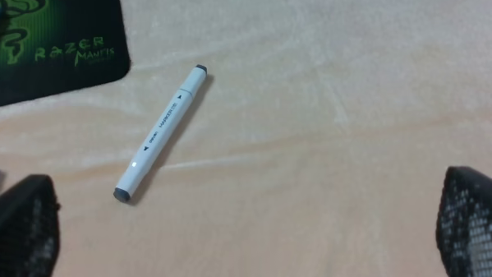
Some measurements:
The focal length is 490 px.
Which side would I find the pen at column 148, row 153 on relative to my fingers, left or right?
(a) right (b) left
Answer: (b)
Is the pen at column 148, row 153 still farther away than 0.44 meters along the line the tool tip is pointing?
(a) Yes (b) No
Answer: (b)
